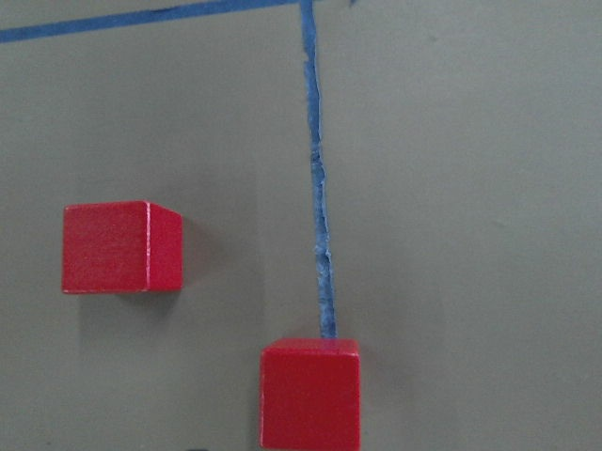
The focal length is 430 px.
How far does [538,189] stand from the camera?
0.264 m

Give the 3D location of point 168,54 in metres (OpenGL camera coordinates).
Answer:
(-0.092, 0.117, -0.301)

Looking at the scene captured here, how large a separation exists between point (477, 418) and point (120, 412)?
0.710ft

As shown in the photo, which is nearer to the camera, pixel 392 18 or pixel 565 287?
pixel 565 287

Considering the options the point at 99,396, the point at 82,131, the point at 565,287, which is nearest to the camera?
the point at 565,287

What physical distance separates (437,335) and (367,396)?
0.182 ft

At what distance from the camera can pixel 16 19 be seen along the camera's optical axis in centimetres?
31.8

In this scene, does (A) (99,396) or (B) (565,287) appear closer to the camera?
(B) (565,287)

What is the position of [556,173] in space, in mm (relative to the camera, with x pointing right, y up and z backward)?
(154, 31, -264)

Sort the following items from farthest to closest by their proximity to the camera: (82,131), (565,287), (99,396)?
(82,131) → (99,396) → (565,287)

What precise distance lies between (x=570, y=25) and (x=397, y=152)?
0.447ft

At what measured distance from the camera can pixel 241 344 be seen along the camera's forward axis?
270 millimetres

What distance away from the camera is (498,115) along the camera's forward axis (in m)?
0.272

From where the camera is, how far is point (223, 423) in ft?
0.872

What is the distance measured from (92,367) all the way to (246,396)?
102 mm

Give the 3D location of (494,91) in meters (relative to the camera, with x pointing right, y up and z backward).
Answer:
(0.121, 0.084, -0.274)

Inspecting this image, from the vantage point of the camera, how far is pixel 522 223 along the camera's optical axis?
26.2 centimetres

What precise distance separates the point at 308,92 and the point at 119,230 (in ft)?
0.479

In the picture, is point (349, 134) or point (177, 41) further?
point (177, 41)

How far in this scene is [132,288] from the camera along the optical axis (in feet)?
0.757

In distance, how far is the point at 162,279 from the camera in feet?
0.814

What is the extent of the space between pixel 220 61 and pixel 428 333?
8.76 inches

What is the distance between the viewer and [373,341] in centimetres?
26.2
